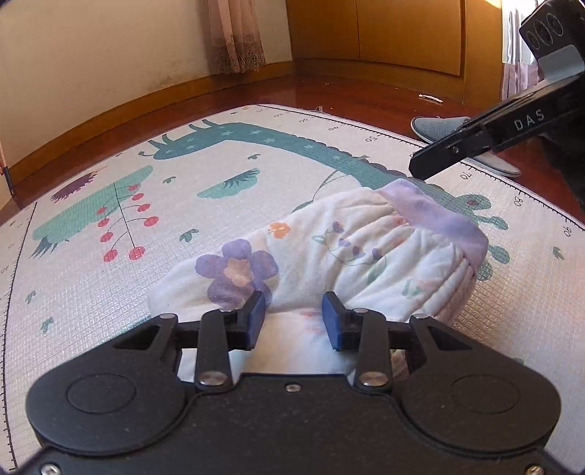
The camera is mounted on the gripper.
Query: Less than 0.07 metres from the camera: is that where the small white garment near (366, 256) is? Return a boolean.
Result: False
Query: Tell me which of the play mat near (146, 278) and the wooden floor near (347, 95) sits nearer to the lens.
Result: The play mat
Query: Can you tell how far the spot at (510, 230) is from the camera?
Result: 0.270 metres
Query: What's the camera depth reading for the spot at (194, 22)?
Result: 1.039 metres
Query: Who's closer to the camera, the spot at (169, 82) or the spot at (417, 216)?
Result: The spot at (417, 216)
